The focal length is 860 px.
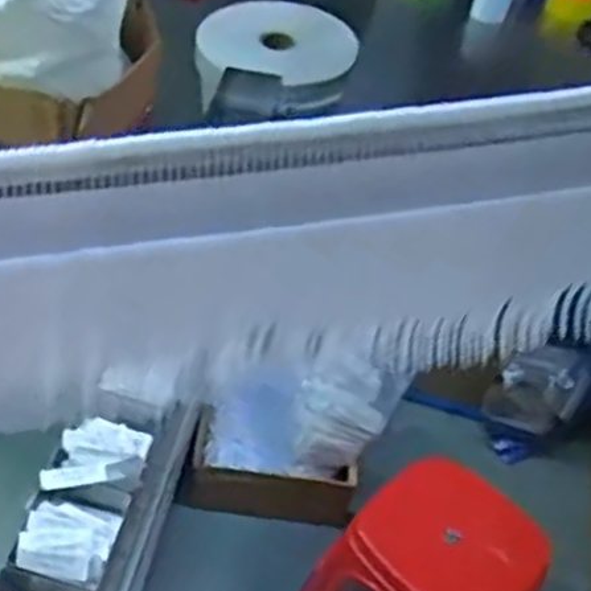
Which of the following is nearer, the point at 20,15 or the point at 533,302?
the point at 533,302

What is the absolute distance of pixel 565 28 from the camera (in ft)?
6.130

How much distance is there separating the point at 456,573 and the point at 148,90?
1.148m

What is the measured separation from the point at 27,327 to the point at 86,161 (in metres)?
0.043

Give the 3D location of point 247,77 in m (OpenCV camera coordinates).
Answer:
(-0.107, -0.463, 1.850)

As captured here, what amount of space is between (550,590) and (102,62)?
1.128 m

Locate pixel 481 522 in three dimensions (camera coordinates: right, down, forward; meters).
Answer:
(0.260, 0.328, 1.299)

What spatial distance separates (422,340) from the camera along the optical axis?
22.5cm

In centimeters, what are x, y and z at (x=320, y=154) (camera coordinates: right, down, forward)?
(0.4, -2.7, 17.2)

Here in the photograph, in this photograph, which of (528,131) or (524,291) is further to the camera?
(524,291)

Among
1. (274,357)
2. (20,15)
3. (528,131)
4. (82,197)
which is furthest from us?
(20,15)

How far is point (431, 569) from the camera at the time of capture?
1274mm

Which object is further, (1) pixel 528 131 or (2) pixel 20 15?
(2) pixel 20 15

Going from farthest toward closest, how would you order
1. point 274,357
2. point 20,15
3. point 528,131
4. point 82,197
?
point 20,15
point 274,357
point 528,131
point 82,197

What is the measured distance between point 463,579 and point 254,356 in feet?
3.808

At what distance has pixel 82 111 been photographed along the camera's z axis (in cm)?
147.3

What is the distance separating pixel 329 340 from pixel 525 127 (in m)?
0.064

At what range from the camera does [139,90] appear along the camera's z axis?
6.036 ft

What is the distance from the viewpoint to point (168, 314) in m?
0.190

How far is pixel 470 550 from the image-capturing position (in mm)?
1289

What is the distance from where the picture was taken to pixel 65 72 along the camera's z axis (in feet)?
4.635

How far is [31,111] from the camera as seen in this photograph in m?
1.416

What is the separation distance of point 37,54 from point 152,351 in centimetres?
130.6
